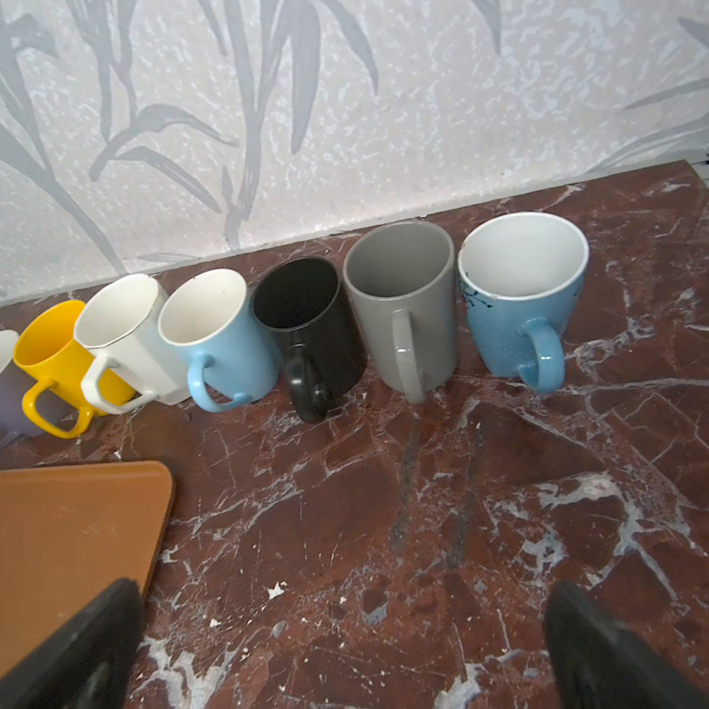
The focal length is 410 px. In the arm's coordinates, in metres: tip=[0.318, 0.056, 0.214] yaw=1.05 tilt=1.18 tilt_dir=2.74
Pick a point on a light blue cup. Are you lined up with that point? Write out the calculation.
Light blue cup: at (522, 260)
Spot straight below the gripper: (430, 678)
Error right in the image ≈ 0.116 m
Error up in the image ≈ 0.235 m
Image right, in the arm's axes = (cos(yaw), sin(yaw)) = (cos(1.05), sin(1.05)) = (0.498, 0.867)
Image up, in the arm's axes = (-sin(yaw), cos(yaw)) = (-0.867, 0.498)
Move = error right * image right + error up * image up = 0.116 * (0.498, 0.867) + 0.235 * (-0.867, 0.498) = (-0.146, 0.218) m
Target = tip + move = (0.318, 0.056) + (-0.146, 0.218) = (0.172, 0.274) m
Distance to move = sqrt((-0.146)^2 + 0.218^2) = 0.262 m
Lined up (within 0.02 m)? 0.262 >= 0.02, so no
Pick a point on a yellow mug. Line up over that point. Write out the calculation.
Yellow mug: at (63, 360)
Spot straight below the gripper: (430, 678)
Error right in the image ≈ -0.298 m
Error up in the image ≈ 0.232 m
Image right, in the arm's axes = (cos(yaw), sin(yaw)) = (cos(1.05), sin(1.05)) = (0.498, 0.867)
Image up, in the arm's axes = (-sin(yaw), cos(yaw)) = (-0.867, 0.498)
Move = error right * image right + error up * image up = -0.298 * (0.498, 0.867) + 0.232 * (-0.867, 0.498) = (-0.350, -0.143) m
Target = tip + move = (0.318, 0.056) + (-0.350, -0.143) = (-0.032, -0.087) m
Distance to move = sqrt((-0.350)^2 + (-0.143)^2) = 0.378 m
Lined up before the move (within 0.02 m)? 0.378 >= 0.02, so no
